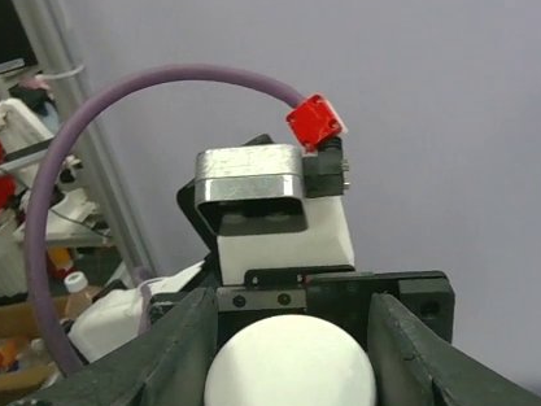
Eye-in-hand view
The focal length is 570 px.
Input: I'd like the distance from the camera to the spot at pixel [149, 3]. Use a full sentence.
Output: From the look of it, the spot at pixel [149, 3] is 0.592 m from the camera.
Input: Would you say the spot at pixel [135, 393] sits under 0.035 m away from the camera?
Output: no
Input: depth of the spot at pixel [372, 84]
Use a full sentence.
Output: The spot at pixel [372, 84] appears at a camera distance of 0.583 m.
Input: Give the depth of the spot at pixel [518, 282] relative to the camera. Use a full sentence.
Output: The estimated depth of the spot at pixel [518, 282] from the camera is 0.671 m.
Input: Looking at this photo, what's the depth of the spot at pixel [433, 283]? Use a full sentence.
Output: The spot at pixel [433, 283] has a depth from the camera of 0.227 m.
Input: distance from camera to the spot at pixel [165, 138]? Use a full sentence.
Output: From the look of it, the spot at pixel [165, 138] is 0.672 m from the camera.
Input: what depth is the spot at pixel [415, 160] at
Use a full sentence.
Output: Seen from the camera, the spot at pixel [415, 160] lies at a depth of 0.616 m.
